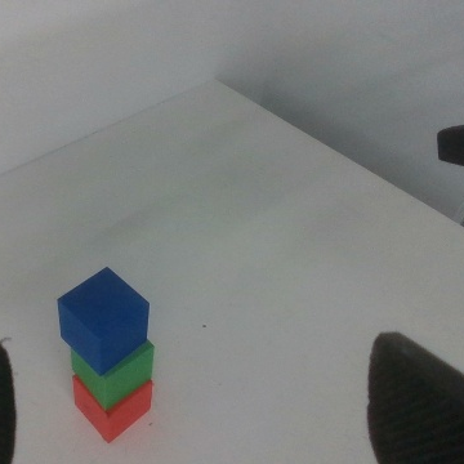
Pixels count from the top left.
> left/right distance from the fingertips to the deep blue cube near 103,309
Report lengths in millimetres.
Something like 53mm left.
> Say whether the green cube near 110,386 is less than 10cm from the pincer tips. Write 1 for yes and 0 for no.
0
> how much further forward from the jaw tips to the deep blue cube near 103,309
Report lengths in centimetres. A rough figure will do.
Around 28cm forward.
